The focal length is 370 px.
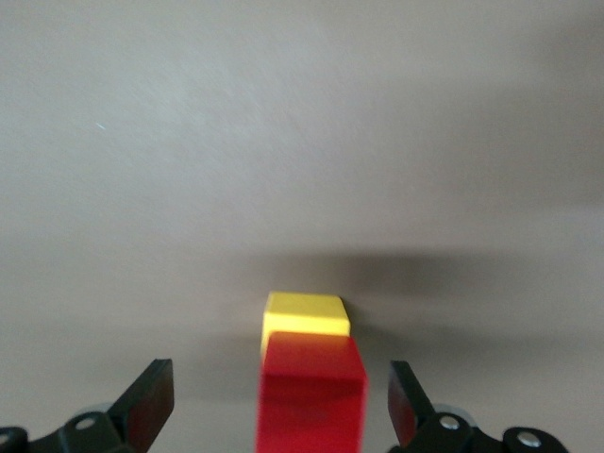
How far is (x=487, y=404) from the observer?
26.9cm

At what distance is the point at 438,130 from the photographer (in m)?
0.24

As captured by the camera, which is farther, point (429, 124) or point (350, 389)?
point (429, 124)

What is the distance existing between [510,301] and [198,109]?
25.3 centimetres

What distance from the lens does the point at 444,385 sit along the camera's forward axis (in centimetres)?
26.7

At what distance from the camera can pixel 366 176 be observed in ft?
0.81

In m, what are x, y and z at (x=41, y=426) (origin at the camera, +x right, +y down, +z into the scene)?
(-0.194, 0.144, 0.268)

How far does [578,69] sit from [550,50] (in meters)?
0.02

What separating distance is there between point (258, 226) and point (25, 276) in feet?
0.55

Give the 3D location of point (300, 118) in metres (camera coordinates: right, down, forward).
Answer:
(-0.003, -0.074, 0.242)

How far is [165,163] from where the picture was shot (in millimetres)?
245

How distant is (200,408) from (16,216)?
18.6 centimetres

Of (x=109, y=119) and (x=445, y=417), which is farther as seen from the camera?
(x=109, y=119)

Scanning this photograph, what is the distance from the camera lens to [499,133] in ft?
0.80

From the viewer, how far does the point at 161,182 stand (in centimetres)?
24.7

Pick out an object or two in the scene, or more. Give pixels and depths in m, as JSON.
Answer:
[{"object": "yellow block", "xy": [304, 313], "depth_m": 0.216}, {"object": "red block", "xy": [311, 393], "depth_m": 0.168}]

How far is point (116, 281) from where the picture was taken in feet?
0.84
